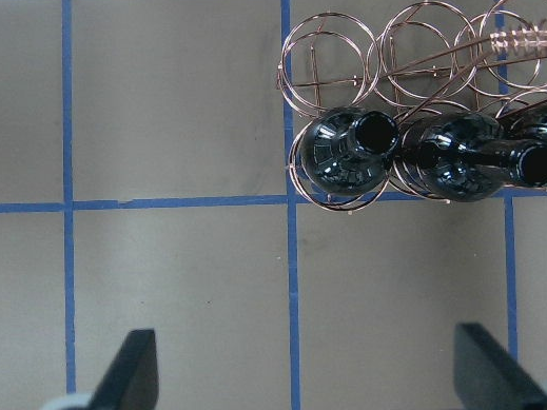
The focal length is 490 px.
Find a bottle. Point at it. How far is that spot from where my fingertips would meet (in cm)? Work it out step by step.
Where the fingertips would meet: pixel (302, 337), depth ≈ 16.0 cm
Bottle: pixel (349, 145), depth ≈ 29.4 cm
Forward = object depth - fingertip depth = 29.4 - 16.0 = 13.4 cm
Right of the fingertips ≈ 3.7 cm
Down from the fingertips ≈ -6.5 cm
Straight-line distance = √(forward² + right² + down²) = √(13.4² + 3.7² + (-6.5)²) = 15.3 cm
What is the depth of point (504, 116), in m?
0.43
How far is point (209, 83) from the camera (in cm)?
53.8
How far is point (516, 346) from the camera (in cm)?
53.2
